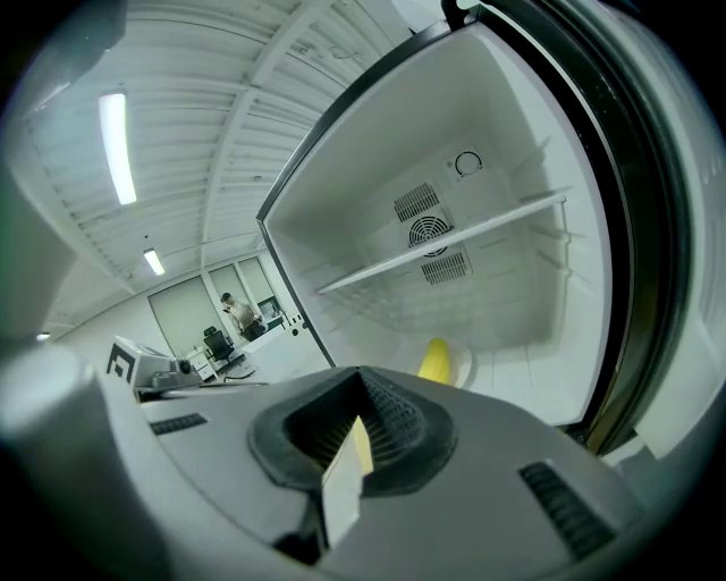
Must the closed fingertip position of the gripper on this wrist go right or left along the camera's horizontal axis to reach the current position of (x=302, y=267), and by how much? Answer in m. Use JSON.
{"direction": "left", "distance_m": 0.106}

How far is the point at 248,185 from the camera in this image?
2122 millimetres

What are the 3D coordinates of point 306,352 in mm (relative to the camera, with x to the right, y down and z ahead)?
(-881, 989, 2480)

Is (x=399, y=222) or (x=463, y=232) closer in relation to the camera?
(x=463, y=232)

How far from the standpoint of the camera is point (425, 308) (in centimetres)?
38.7

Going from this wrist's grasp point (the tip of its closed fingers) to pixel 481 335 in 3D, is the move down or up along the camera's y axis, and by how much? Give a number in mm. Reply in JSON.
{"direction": "down", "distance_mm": 50}

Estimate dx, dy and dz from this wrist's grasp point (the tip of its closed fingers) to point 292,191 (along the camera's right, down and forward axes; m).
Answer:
(-0.093, -0.188, 0.102)

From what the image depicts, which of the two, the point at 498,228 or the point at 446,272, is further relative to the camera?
the point at 446,272

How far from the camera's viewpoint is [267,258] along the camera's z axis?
485.2 centimetres

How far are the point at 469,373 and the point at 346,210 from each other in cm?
42.4

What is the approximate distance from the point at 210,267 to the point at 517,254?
568.2 centimetres

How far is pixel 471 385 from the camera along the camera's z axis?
0.815 feet

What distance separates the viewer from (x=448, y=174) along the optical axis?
256 mm

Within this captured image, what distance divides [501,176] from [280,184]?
0.345 metres

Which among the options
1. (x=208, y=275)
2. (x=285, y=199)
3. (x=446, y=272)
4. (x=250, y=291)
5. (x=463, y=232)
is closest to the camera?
(x=463, y=232)

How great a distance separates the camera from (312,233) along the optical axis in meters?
0.327

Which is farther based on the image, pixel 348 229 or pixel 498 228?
pixel 348 229

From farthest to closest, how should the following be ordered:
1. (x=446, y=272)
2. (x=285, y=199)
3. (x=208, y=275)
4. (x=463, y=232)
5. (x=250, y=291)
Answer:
(x=250, y=291)
(x=208, y=275)
(x=446, y=272)
(x=285, y=199)
(x=463, y=232)

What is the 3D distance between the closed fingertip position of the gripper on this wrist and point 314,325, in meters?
0.205

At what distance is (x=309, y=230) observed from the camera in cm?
32.2

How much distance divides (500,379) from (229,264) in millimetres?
5722

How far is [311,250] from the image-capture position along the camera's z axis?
322mm

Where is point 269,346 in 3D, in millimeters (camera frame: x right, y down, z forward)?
(-1296, 800, 2108)

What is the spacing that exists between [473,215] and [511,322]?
225 mm

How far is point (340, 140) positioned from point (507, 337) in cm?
43.4

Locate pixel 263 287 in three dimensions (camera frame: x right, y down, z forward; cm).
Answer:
(-307.8, -2.4, 482.0)

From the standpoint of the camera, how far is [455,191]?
26.2cm
